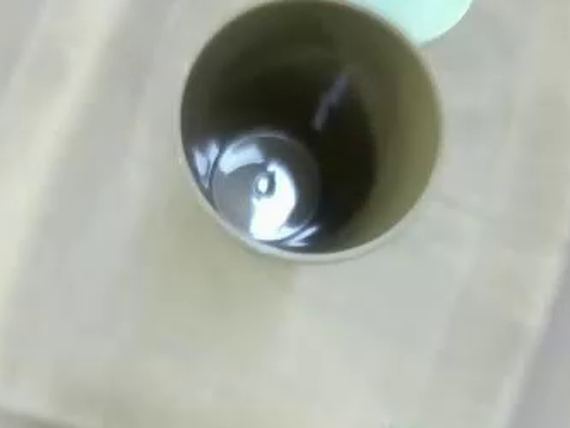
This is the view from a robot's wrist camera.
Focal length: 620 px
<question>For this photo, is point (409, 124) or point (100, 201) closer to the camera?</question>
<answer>Point (409, 124)</answer>
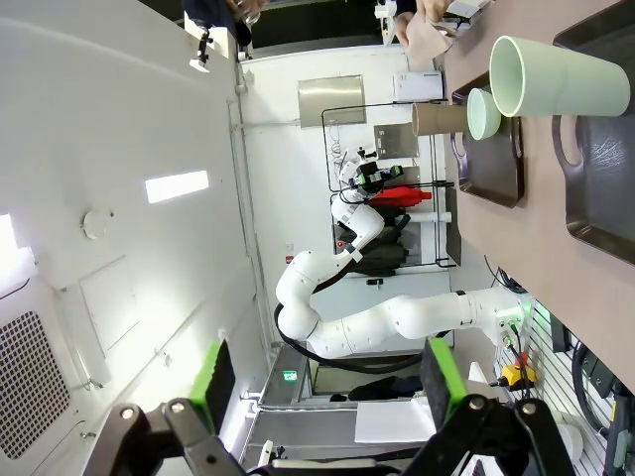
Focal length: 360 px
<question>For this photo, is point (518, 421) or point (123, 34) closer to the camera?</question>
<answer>Point (518, 421)</answer>
